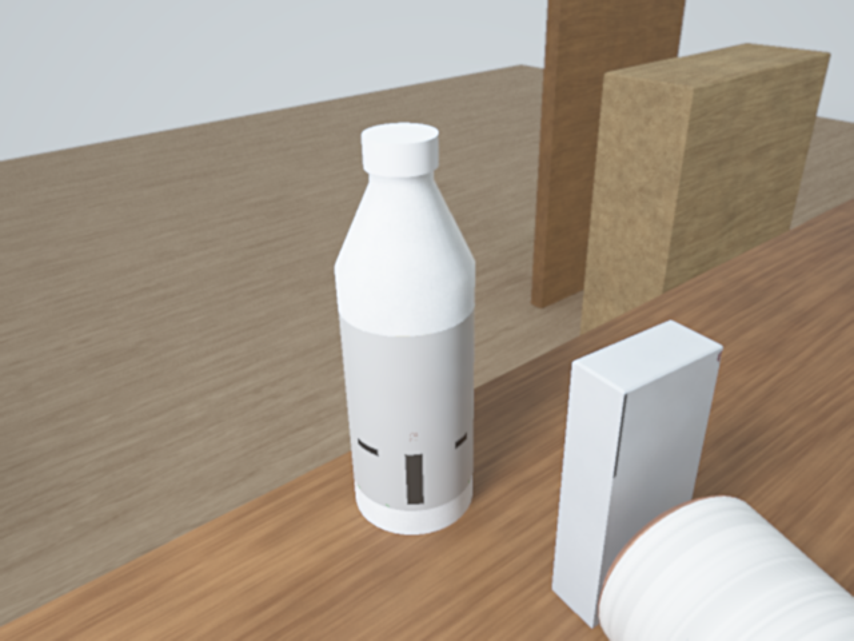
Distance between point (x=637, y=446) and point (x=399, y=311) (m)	0.10 m
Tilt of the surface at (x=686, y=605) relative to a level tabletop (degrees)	44 deg
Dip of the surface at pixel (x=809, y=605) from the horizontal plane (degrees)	2 deg
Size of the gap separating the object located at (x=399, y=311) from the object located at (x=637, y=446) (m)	0.06 m
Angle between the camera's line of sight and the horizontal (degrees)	29 deg
